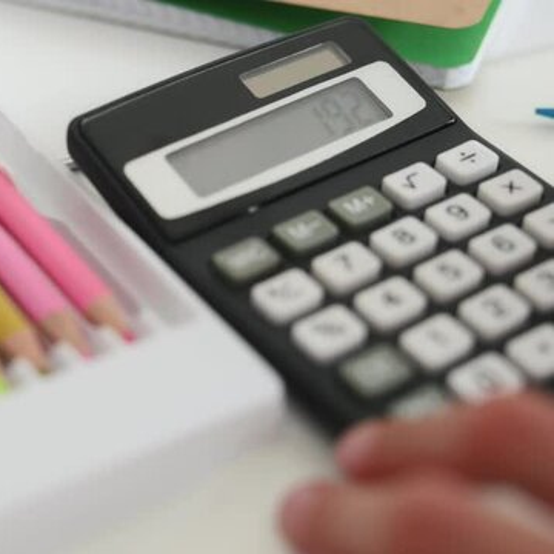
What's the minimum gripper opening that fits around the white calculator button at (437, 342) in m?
0.014 m
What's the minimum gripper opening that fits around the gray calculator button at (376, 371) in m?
0.013 m
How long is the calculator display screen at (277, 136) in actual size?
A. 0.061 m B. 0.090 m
A
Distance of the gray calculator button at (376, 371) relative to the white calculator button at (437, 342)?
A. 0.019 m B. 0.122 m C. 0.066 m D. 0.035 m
A
